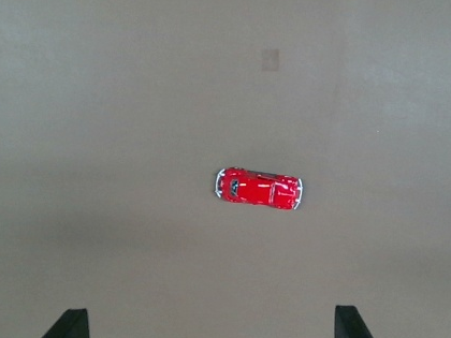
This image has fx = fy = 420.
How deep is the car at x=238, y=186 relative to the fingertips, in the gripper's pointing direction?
Roughly 39.1 cm.
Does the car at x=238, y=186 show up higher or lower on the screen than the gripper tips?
In the picture, the car at x=238, y=186 appears higher than the gripper tips.
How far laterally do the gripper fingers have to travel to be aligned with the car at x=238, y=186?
Roughly 0.7 cm right for the car at x=238, y=186.
